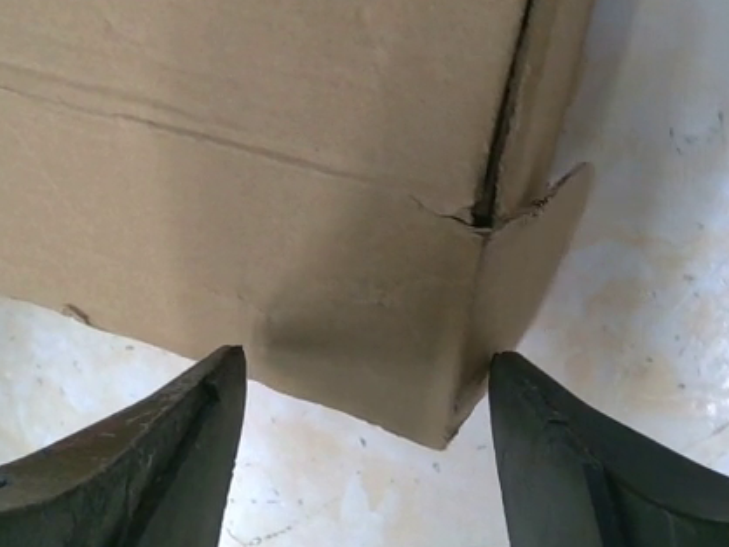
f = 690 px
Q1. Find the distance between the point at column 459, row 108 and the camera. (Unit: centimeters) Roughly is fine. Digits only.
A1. 12

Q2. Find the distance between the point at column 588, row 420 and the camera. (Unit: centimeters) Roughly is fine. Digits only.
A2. 10

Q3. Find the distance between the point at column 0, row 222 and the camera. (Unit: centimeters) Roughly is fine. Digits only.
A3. 17

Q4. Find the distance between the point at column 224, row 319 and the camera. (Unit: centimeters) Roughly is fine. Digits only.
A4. 16

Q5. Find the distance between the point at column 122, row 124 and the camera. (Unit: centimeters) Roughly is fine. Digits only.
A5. 15

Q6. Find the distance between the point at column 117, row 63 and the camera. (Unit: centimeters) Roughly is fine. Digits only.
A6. 15

